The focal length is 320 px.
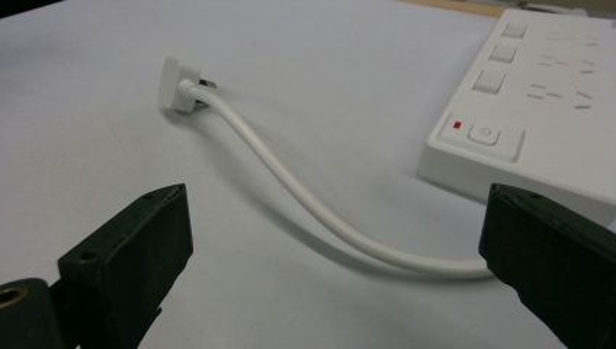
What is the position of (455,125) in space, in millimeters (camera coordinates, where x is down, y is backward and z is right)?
(-26, -170, 80)

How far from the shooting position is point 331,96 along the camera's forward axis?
24.3cm

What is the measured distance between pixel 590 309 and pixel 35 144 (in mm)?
305

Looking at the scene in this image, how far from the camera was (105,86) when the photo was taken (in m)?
0.28

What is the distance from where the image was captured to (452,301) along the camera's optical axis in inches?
5.11

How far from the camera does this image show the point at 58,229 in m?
0.17

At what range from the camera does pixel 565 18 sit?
0.26 metres

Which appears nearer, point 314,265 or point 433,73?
point 314,265

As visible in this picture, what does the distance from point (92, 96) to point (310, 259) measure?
0.811 ft

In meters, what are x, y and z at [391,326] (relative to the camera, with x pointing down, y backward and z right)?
(0.060, -0.125, 0.033)

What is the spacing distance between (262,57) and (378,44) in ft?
0.37

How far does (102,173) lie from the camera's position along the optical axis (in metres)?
0.20

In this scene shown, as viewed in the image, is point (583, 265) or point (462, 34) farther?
point (462, 34)

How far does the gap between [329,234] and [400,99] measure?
130mm

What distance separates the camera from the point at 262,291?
0.14 metres

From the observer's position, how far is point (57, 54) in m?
0.34

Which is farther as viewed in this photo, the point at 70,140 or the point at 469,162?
the point at 70,140
